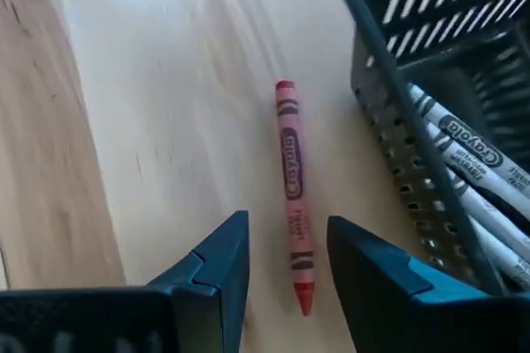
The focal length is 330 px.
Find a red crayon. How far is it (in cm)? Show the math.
Pixel: (292, 190)
Edges: (286, 80), (308, 315)
Span in the image = √((308 − 286)² + (315 − 80)²) = 236 px
True span ≈ 9.4 cm
Distance from the camera = focal length × true span / span in the image = 330 × 9.4 / 236 = 13.1 cm
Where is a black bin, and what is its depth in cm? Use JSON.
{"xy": [463, 120], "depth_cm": 13.8}
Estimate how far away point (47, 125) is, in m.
0.138
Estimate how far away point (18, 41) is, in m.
0.145
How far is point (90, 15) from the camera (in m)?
0.148
